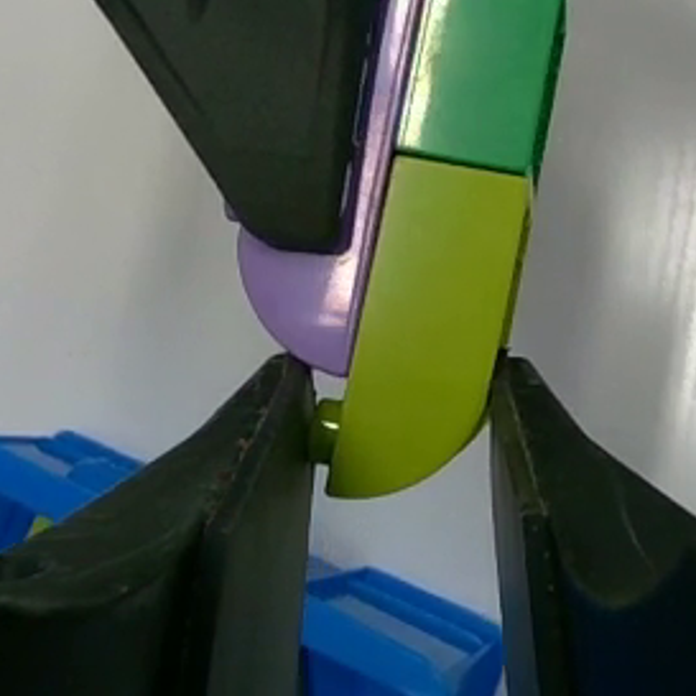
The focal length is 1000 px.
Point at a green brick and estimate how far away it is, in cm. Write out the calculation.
Position in the image: (495, 3)
Opposite edges: (420, 43), (555, 68)
Span in pixels = sqrt((555 - 420)^2 + (68 - 43)^2) = 137 px
Physical span ≈ 1.8 cm
Depth = focal length * physical span / span in pixels = 1000 * 1.8 / 137 = 13.1 cm
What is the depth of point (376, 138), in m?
0.130
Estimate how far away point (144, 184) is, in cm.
39.1
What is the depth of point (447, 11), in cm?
12.8
